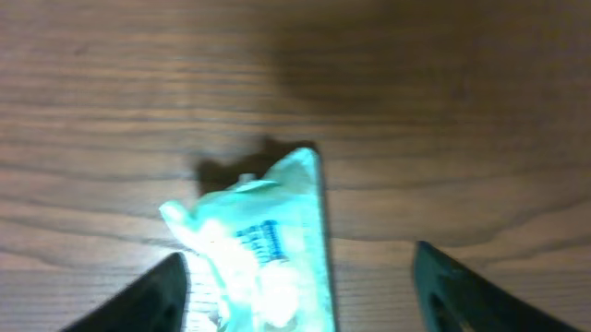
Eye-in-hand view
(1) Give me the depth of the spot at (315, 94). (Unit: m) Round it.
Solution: ~0.16 m
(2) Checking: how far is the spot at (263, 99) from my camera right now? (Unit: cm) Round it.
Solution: ~16 cm
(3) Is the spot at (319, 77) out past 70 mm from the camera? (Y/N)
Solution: Y
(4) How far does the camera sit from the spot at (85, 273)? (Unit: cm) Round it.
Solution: ~17 cm
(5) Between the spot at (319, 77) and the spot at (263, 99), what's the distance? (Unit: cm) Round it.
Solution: ~3 cm
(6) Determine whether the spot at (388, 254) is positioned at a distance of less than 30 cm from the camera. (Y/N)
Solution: Y
